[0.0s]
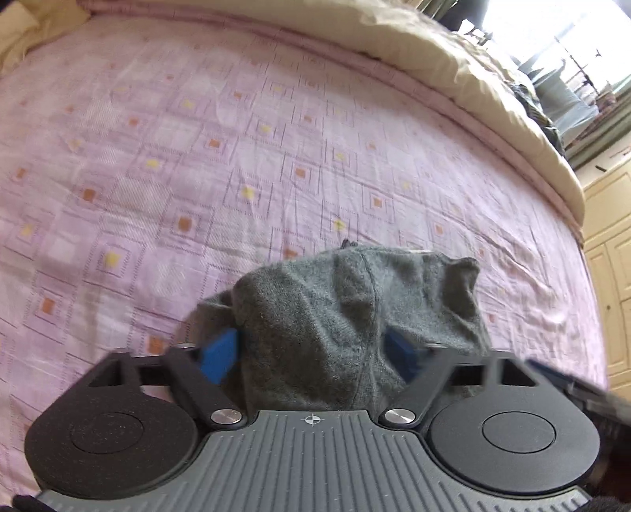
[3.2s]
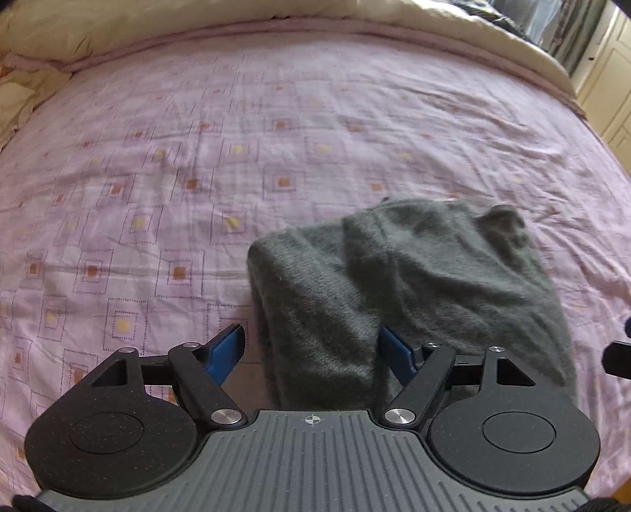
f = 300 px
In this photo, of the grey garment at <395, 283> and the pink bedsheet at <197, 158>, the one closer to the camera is the grey garment.
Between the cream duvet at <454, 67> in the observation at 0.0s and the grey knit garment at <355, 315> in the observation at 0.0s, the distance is 0.520 m.
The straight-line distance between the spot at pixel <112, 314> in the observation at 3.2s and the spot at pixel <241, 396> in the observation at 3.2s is 0.105 m.
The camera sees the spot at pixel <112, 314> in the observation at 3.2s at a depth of 0.166 m.
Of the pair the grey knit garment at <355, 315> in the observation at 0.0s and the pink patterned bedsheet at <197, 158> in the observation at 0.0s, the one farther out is the pink patterned bedsheet.
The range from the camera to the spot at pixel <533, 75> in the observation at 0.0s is 1.318 m.
